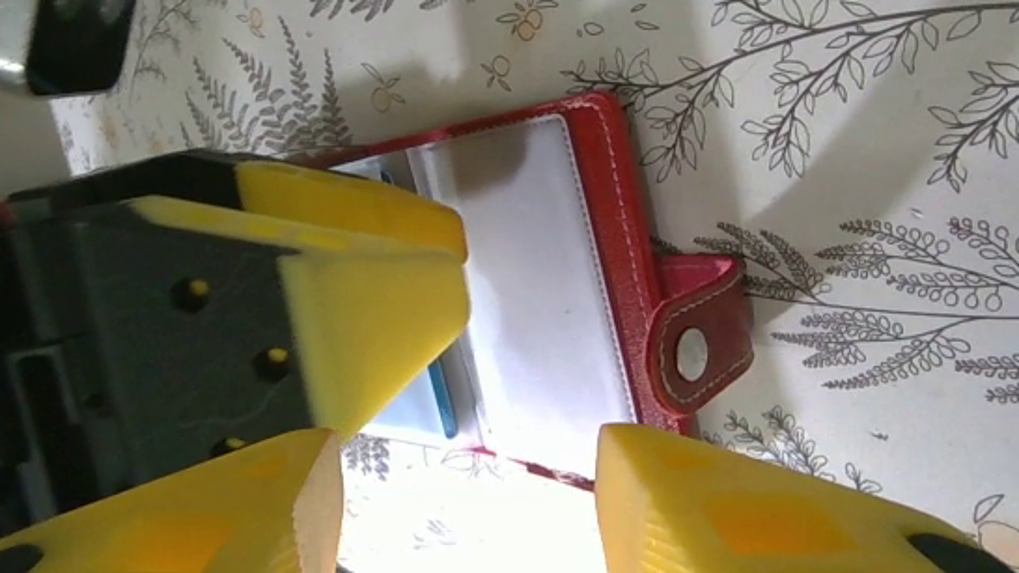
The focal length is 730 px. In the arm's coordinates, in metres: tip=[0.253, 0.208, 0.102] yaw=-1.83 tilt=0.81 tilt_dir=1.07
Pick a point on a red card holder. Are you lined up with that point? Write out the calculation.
Red card holder: at (710, 310)
Going straight down, the gripper lands at: (687, 322)
Error right in the image ≈ -0.002 m
Error up in the image ≈ -0.003 m
Image right, in the arm's axes = (cos(yaw), sin(yaw)) = (cos(-1.83), sin(-1.83)) = (-0.256, -0.967)
Image up, in the arm's axes = (-sin(yaw), cos(yaw)) = (0.967, -0.256)
Move = error right × image right + error up × image up = -0.002 × (-0.256, -0.967) + (-0.003) × (0.967, -0.256) = (-0.002, 0.003) m
Goal = tip + move = (0.253, 0.208) + (-0.002, 0.003) = (0.251, 0.211) m
Distance to move = √((-0.002)² + 0.003²) = 0.004 m
Lined up (within 0.02 m)? 0.004 < 0.02, so yes
